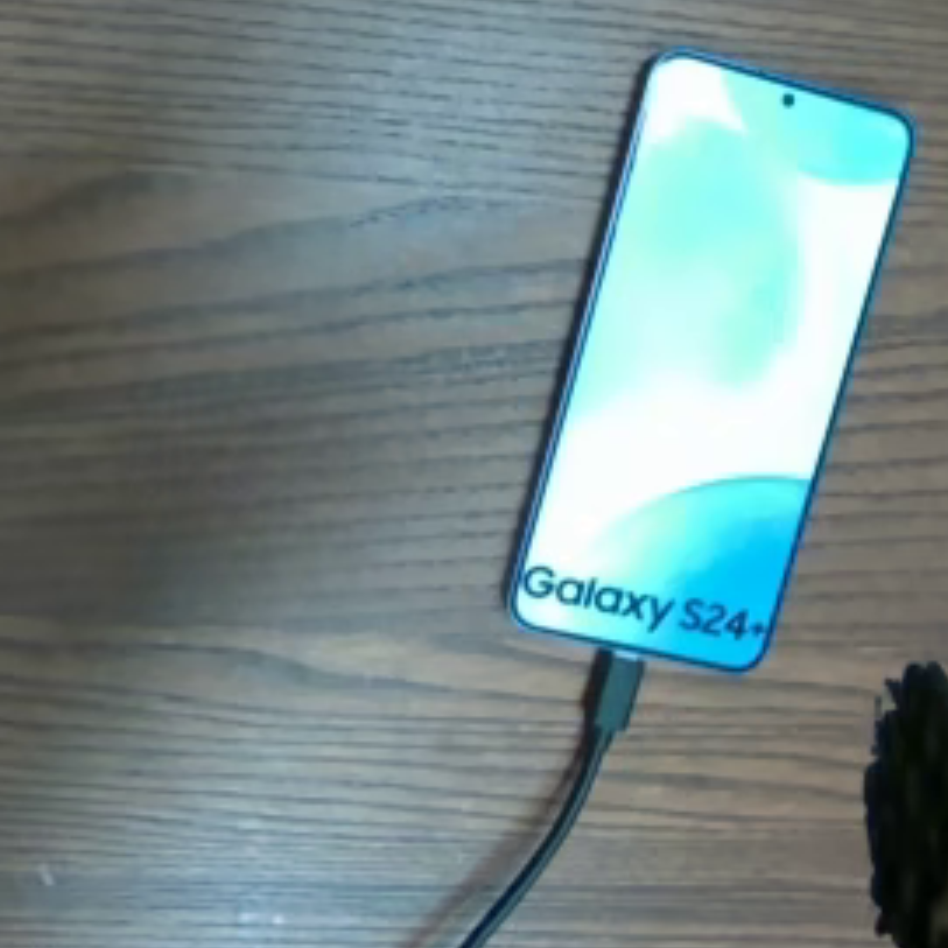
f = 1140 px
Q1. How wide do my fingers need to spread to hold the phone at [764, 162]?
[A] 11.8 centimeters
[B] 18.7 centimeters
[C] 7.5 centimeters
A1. [C] 7.5 centimeters

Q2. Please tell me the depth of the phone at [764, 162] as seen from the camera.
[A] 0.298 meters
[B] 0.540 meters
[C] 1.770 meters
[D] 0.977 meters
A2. [A] 0.298 meters

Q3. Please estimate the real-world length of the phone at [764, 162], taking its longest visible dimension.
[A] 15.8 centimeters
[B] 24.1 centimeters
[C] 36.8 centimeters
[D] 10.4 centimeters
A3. [A] 15.8 centimeters

